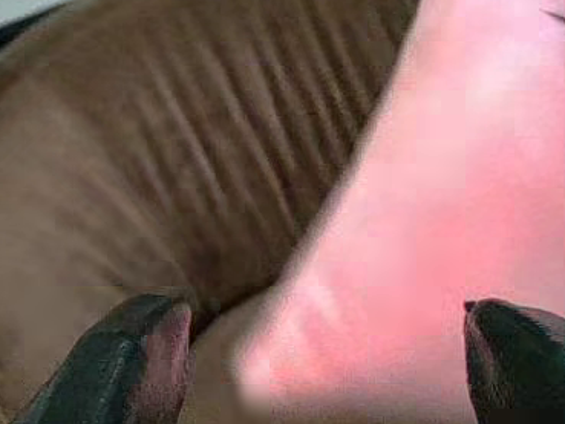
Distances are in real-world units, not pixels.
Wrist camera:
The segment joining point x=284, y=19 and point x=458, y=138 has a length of 18.5 in.
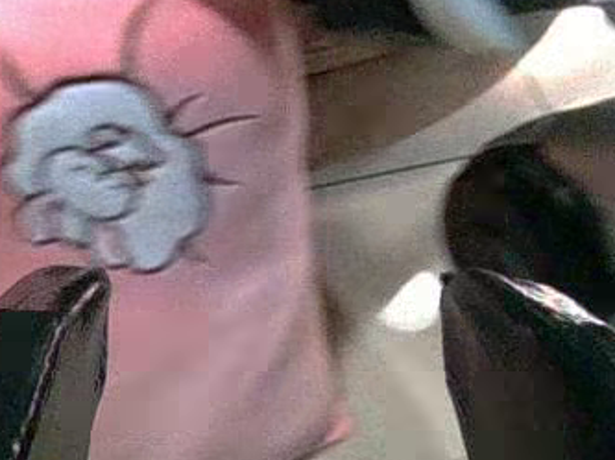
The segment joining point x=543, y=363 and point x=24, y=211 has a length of 9.0 in.
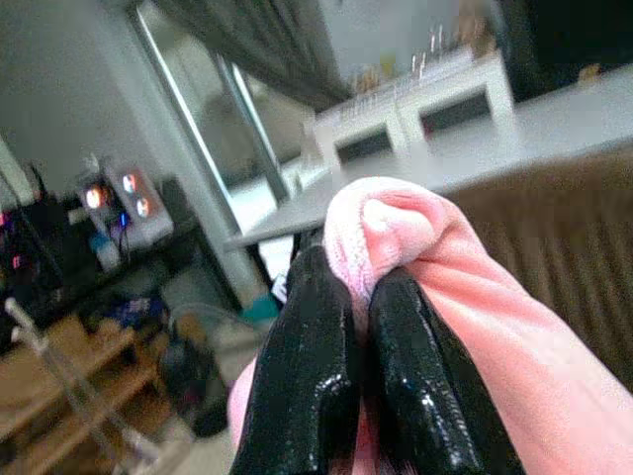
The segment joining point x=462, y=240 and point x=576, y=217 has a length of 22.3 in.
